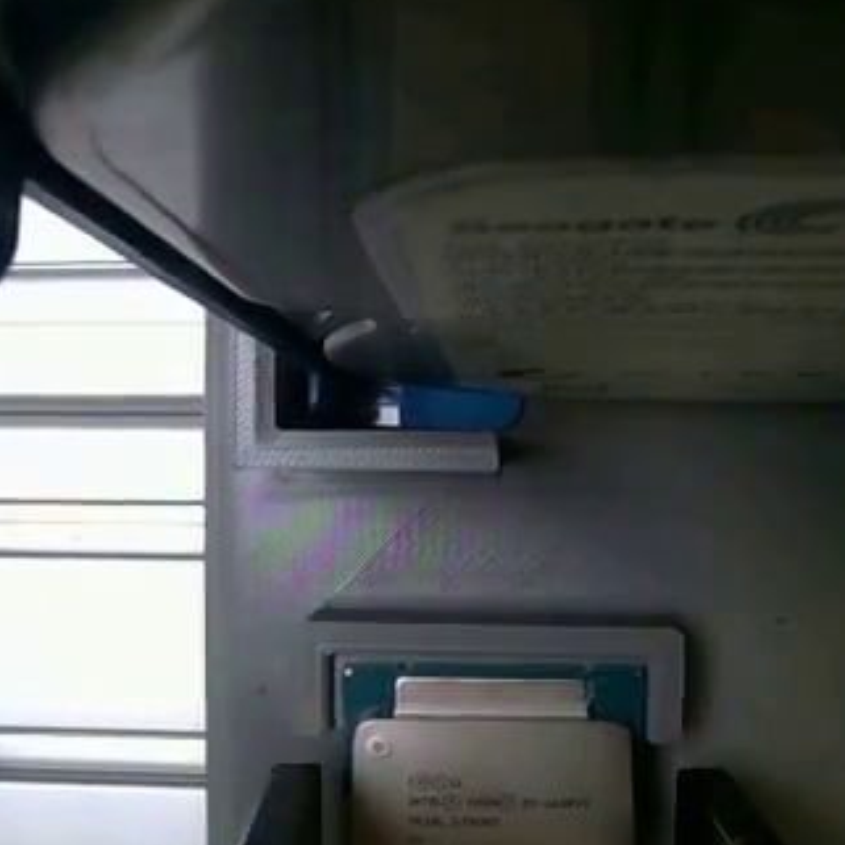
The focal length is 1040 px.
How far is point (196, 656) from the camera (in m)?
0.17
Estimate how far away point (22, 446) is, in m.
0.17
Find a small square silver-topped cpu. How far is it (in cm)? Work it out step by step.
Pixel: (490, 827)
Endpoints: (354, 843), (633, 843)
Span in pixels = 633 - 354 = 279 px
Actual span ≈ 4.0 cm
Distance from the camera = focal length * actual span / span in pixels = 1040 * 4.0 / 279 = 14.9 cm
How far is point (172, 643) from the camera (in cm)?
17.3
